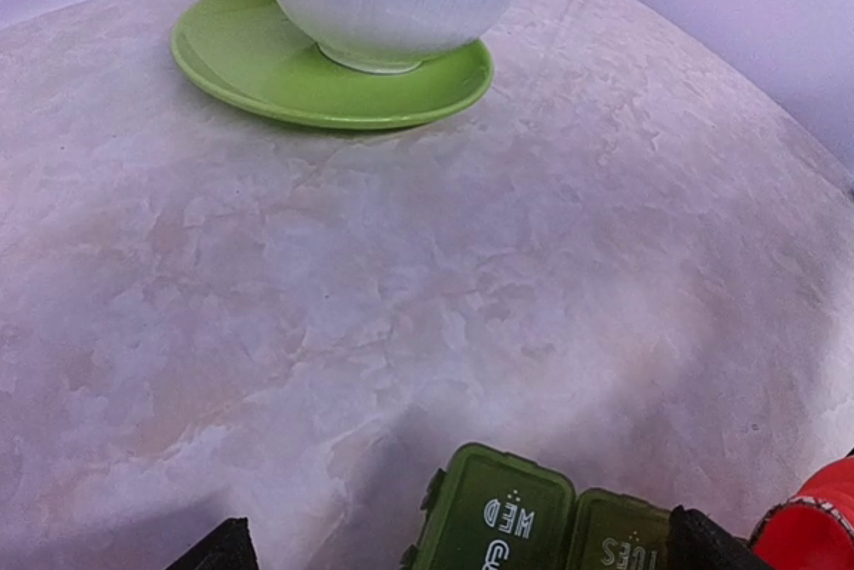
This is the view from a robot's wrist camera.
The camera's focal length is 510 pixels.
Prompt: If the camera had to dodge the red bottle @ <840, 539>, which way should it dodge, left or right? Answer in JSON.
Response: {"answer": "left"}

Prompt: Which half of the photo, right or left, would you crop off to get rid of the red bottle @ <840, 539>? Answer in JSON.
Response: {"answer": "right"}

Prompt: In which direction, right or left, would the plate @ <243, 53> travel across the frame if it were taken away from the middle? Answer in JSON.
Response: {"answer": "left"}

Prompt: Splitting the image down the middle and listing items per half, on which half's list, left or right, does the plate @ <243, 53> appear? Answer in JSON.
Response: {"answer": "left"}

